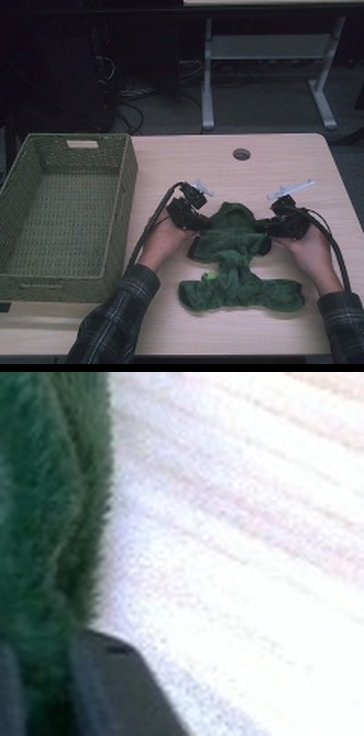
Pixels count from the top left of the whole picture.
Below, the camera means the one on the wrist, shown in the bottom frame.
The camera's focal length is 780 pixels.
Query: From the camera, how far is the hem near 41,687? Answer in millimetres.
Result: 93mm
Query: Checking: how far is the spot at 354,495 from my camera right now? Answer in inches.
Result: 5.6in
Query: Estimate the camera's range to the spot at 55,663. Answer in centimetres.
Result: 9.4cm
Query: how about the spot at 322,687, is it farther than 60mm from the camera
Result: yes
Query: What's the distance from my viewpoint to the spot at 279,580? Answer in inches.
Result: 5.2in
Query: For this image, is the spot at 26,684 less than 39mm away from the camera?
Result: no
